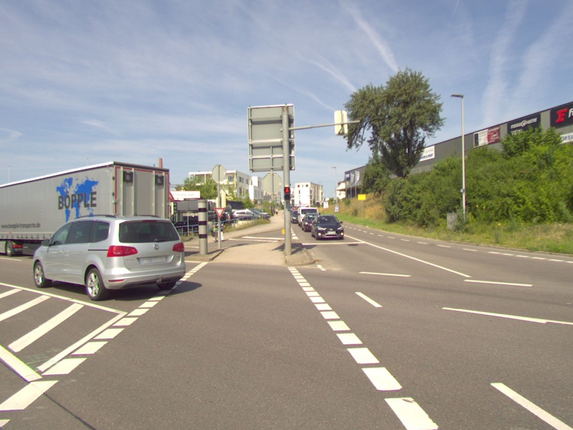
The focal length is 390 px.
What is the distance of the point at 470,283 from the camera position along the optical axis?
974 centimetres

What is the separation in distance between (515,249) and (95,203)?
59.2ft

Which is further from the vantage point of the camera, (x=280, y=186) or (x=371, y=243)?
(x=371, y=243)

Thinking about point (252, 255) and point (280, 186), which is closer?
point (280, 186)

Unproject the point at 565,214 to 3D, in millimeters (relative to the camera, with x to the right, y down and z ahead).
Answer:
(15033, -10, 21143)

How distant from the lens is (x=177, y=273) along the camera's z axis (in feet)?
24.7

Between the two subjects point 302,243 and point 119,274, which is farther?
point 302,243

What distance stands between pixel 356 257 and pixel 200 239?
30.8 ft

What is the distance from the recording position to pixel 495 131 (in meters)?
52.3

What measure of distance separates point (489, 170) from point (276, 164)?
16.6m

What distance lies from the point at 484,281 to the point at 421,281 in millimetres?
1539

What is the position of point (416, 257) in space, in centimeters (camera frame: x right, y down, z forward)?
(509, 162, 1535)

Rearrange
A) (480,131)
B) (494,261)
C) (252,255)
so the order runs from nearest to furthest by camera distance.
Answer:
1. (494,261)
2. (252,255)
3. (480,131)

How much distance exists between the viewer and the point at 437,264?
1320 centimetres

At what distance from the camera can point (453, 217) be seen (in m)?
26.0

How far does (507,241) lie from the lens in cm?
2014

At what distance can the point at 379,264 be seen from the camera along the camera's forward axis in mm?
13713

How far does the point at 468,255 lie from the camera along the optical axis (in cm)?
1557

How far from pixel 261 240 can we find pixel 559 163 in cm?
1977

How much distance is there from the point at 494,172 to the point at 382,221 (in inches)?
527

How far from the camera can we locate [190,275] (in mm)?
7738

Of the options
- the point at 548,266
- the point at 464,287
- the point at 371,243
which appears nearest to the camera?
the point at 464,287

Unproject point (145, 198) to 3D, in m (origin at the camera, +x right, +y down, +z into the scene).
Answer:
(-5.48, -0.63, 15.25)
